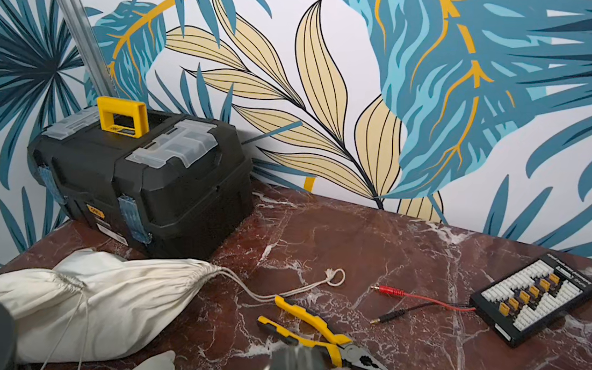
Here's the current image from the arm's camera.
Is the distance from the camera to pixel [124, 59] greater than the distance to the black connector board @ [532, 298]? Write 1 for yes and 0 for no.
1
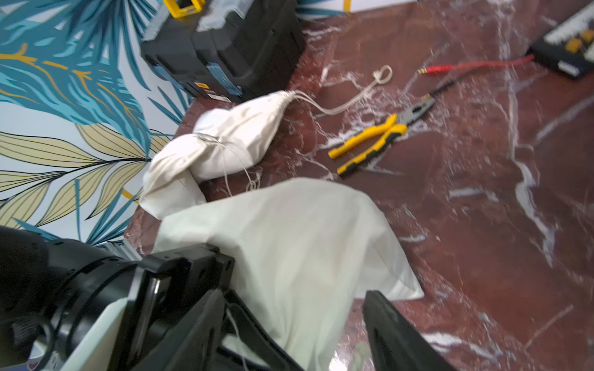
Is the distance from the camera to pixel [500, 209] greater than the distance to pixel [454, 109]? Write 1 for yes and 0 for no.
0
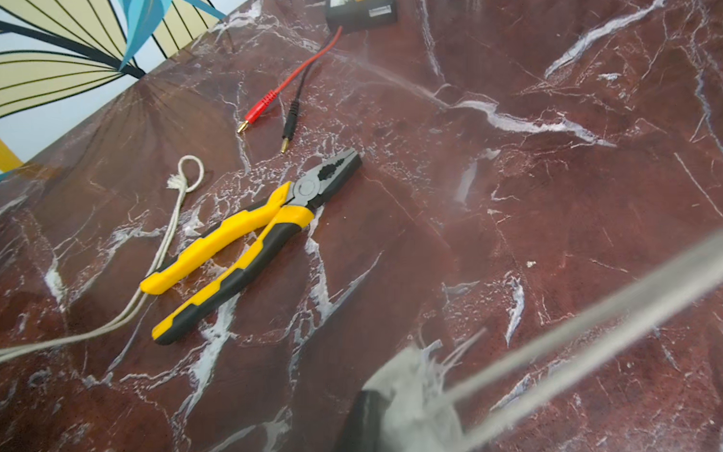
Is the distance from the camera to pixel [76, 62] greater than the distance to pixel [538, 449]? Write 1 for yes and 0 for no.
1
